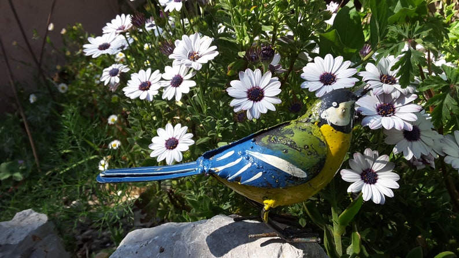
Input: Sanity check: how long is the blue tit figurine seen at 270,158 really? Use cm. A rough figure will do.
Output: 22
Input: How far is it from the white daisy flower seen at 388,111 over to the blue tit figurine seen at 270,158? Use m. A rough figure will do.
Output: 0.12
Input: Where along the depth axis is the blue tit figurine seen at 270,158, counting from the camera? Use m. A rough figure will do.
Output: 0.54
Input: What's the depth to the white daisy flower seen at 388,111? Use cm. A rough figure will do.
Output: 58
